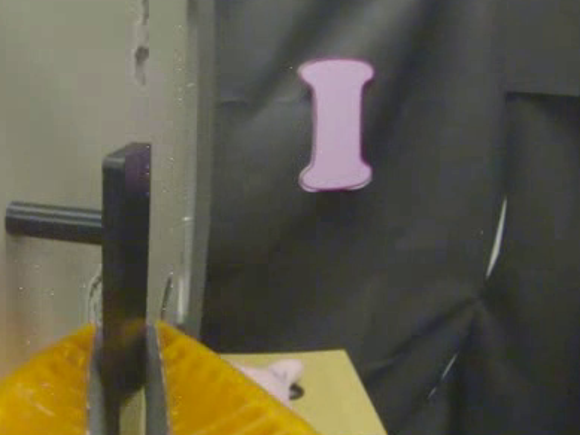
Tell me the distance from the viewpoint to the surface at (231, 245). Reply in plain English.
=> The surface at (231, 245) sits about 984 millimeters away.
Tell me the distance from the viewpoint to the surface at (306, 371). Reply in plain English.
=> The surface at (306, 371) sits about 893 millimeters away.
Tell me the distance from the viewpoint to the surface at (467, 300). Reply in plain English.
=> The surface at (467, 300) sits about 1105 millimeters away.
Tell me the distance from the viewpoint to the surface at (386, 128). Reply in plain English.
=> The surface at (386, 128) sits about 963 millimeters away.
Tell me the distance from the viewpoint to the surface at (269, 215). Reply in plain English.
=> The surface at (269, 215) sits about 979 millimeters away.
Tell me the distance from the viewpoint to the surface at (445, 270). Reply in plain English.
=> The surface at (445, 270) sits about 1080 millimeters away.
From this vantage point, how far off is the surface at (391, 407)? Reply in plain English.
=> The camera is 1188 millimeters from the surface at (391, 407).
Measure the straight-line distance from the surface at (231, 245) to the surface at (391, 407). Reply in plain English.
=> Somewhere around 712 millimeters.
